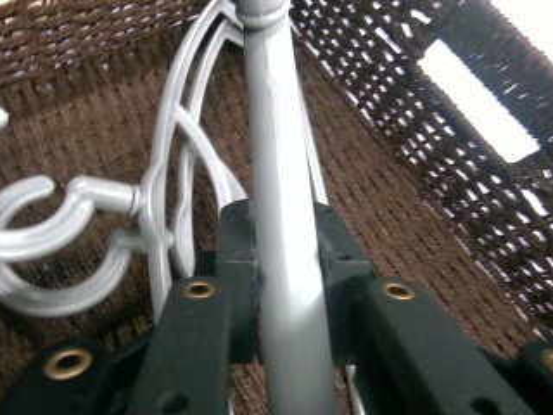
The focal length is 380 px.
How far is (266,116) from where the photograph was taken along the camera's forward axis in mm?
95

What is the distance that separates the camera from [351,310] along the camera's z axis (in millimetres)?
80

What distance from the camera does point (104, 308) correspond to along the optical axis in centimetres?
20.3

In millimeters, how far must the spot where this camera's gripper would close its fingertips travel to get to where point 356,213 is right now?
160

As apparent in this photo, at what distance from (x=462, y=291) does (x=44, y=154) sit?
0.942 feet

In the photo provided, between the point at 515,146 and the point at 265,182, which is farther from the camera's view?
the point at 515,146

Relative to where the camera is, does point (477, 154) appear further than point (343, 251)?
Yes

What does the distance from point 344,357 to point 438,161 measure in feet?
0.69

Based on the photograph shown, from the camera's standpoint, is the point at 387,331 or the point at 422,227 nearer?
the point at 387,331

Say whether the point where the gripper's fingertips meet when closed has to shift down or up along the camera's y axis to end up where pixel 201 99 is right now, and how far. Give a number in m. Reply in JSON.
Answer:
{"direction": "up", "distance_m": 0.075}

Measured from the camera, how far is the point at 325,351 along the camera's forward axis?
0.08 metres

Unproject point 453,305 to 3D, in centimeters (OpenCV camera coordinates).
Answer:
(11.4, 6.4, 25.5)

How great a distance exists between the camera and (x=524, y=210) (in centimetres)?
22.7

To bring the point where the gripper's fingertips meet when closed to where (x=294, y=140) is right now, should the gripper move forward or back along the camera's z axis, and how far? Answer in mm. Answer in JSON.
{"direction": "back", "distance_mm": 20}

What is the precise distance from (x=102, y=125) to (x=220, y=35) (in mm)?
100

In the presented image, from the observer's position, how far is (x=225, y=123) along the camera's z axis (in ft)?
0.87

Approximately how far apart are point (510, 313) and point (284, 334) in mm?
240

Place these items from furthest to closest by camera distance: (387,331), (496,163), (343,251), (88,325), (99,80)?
(99,80), (496,163), (88,325), (343,251), (387,331)

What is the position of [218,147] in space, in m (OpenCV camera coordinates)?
(-0.040, -0.041, 0.257)

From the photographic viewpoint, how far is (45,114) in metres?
0.24

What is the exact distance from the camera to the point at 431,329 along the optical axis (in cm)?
6.3

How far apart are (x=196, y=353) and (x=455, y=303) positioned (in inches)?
9.47

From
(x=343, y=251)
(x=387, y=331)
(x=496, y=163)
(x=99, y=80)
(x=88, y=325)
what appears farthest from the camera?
(x=99, y=80)

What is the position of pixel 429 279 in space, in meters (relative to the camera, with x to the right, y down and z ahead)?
(0.100, 0.047, 0.258)

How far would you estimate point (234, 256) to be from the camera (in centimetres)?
8.2

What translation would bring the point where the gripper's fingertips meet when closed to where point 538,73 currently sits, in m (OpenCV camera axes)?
(0.123, -0.070, 0.073)

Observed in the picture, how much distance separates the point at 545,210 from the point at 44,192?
0.26 m
